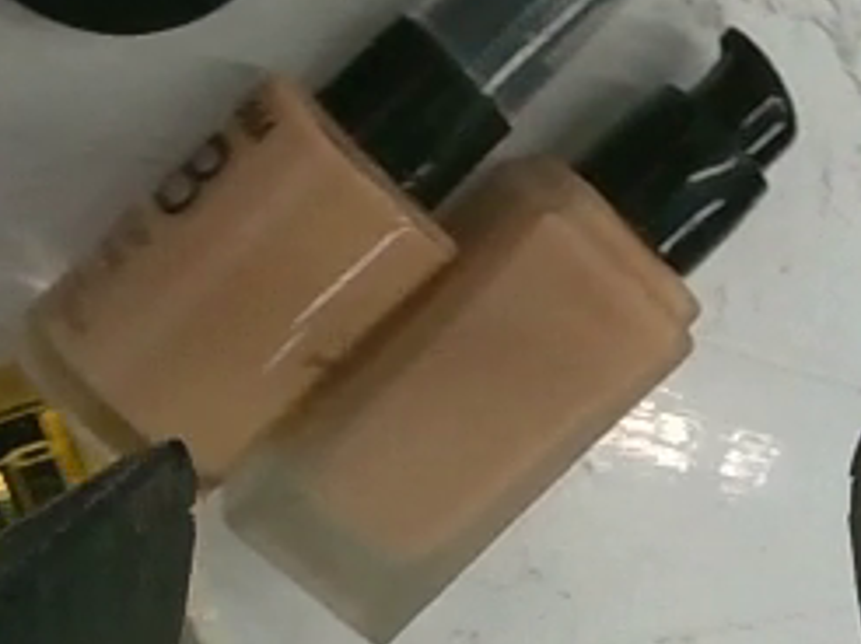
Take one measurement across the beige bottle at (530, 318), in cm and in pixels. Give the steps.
Real span ≈ 9.8 cm
Edges: (285, 564), (775, 74)
Span in pixels = √((775 - 285)² + (564 - 74)²) = 693 px
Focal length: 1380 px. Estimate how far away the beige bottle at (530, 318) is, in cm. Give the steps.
Depth = focal length × real span / span in pixels = 1380 × 9.8 / 693 = 19.5 cm
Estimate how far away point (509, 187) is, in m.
0.195
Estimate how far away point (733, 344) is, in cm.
23.2
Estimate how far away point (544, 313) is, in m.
0.190
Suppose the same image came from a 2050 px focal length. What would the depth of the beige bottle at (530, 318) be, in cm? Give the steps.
Depth = focal length × real span / span in pixels = 2050 × 9.8 / 693 = 29.0 cm
